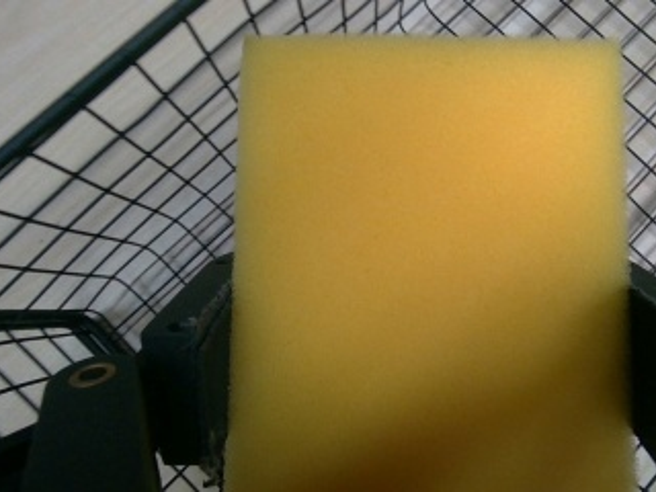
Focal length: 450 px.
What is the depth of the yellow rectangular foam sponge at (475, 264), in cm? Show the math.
Physical size ≈ 6.9 cm
Opposite edges: (236, 264), (626, 264)
Apparent size = 626 - 236 = 390 px
Distance = focal length × physical size / apparent size = 450 × 6.9 / 390 = 8.0 cm
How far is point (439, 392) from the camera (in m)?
0.075
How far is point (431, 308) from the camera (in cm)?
7.6
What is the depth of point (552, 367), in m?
0.077
